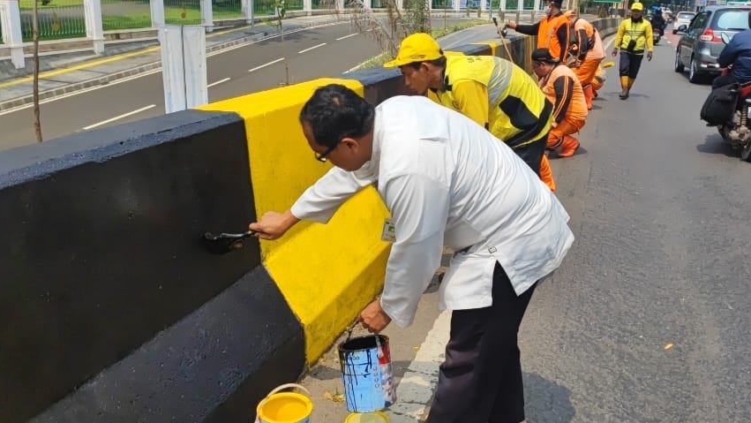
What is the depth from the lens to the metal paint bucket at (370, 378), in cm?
228.3
